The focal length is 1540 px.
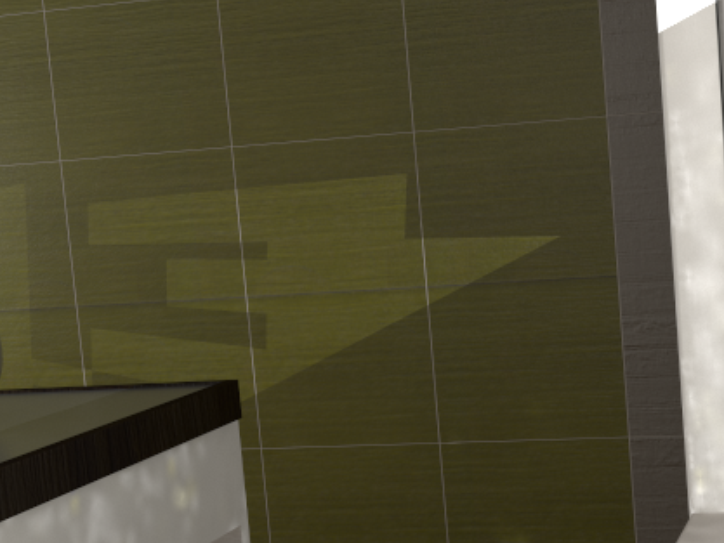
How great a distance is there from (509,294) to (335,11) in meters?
0.88

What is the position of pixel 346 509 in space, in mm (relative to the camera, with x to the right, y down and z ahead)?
(-42, 659, 4269)

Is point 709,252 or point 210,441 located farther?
point 210,441

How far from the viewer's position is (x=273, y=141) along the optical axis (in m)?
4.25

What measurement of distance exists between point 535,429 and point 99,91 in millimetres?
1533

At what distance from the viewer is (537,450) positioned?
407 centimetres

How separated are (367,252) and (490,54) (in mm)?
625

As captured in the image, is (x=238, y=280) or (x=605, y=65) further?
(x=238, y=280)

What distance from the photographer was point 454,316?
4.12 meters

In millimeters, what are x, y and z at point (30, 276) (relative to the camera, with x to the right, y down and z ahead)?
(-938, 18, 4529)

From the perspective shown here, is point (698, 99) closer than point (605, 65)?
Yes

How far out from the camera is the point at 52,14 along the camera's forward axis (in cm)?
443

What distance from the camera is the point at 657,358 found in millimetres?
3940

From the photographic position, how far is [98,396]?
6.88 feet

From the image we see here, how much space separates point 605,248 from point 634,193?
6.4 inches

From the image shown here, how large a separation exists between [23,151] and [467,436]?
59.3 inches

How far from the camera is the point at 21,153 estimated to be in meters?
4.50

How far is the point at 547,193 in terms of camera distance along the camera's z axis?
400cm

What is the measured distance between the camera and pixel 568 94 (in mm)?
3958

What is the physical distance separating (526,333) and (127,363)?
3.84 feet

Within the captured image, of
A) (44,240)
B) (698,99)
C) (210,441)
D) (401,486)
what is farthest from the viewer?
(44,240)

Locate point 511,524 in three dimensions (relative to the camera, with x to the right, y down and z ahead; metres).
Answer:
(0.40, 0.68, 4.11)

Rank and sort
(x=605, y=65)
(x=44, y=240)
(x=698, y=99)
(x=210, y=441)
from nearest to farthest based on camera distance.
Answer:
(x=698, y=99)
(x=210, y=441)
(x=605, y=65)
(x=44, y=240)
